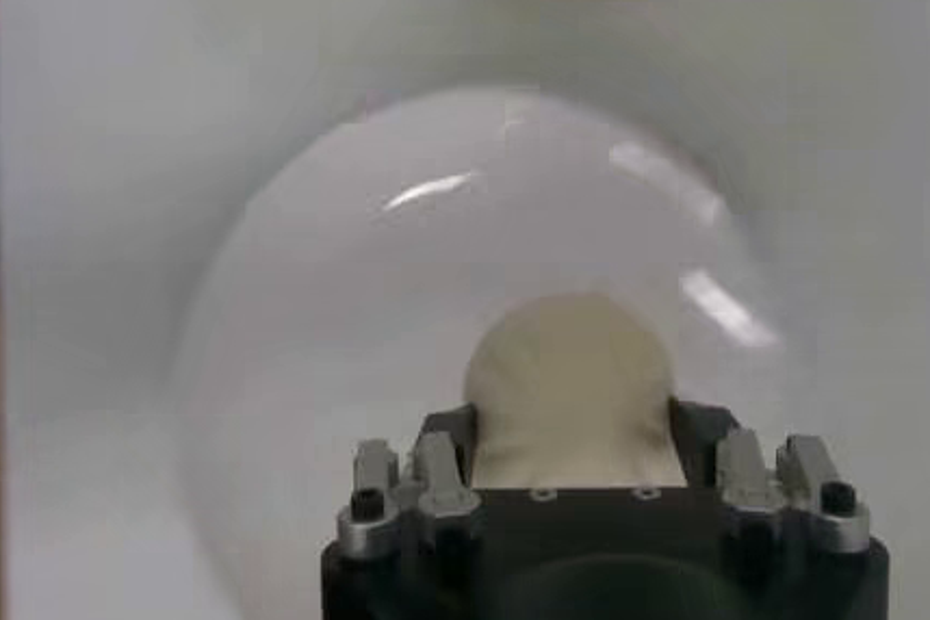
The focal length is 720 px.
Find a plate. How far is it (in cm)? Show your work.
Location: (326, 345)
Endpoints: (183, 447), (725, 210)
Span in the image = sqrt((725 - 183)^2 + (447 - 210)^2) = 592 px
Real span: about 29.8 cm
Distance from the camera = focal length * real span / span in the image = 720 * 29.8 / 592 = 36.2 cm
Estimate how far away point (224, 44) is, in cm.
36.2
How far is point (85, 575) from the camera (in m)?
0.33
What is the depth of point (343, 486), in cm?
35.7
